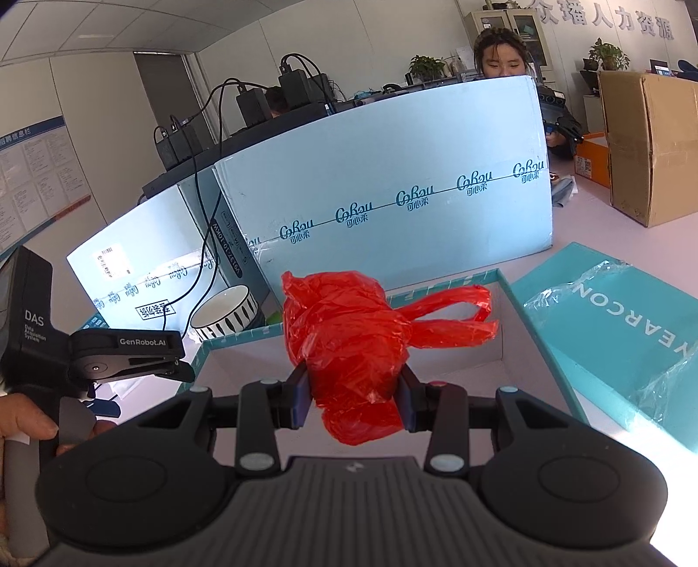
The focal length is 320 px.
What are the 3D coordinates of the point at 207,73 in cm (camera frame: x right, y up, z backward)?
(-180.1, 268.3, -307.3)

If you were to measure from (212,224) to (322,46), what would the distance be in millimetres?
3529

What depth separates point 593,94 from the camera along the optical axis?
7.538 ft

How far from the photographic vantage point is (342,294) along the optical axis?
13.7 centimetres

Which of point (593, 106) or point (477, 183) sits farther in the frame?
point (593, 106)

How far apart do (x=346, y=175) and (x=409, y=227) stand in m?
0.106

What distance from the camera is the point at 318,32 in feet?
9.082

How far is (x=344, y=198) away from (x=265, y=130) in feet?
0.606

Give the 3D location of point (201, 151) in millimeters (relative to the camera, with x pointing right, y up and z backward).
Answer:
(-272, 249, -504)

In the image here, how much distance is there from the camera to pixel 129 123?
2.053 metres

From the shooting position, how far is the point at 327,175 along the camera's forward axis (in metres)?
0.390

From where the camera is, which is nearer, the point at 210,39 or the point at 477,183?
the point at 477,183

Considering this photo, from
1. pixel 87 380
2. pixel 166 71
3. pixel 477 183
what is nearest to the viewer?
pixel 87 380

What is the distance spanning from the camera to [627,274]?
28.5 centimetres

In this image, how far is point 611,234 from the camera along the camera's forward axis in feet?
1.320

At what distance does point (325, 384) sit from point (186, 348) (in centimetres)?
50.2

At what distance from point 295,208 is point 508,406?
385mm

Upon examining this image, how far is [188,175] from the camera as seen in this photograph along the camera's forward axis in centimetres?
49.9

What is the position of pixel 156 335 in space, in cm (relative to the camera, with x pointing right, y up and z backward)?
(-12.3, -2.9, -17.5)

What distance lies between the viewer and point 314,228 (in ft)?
1.407

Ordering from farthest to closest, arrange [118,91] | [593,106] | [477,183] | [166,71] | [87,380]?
[166,71] → [593,106] → [118,91] → [477,183] → [87,380]

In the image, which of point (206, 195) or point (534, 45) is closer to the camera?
point (206, 195)

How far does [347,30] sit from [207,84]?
1.829m
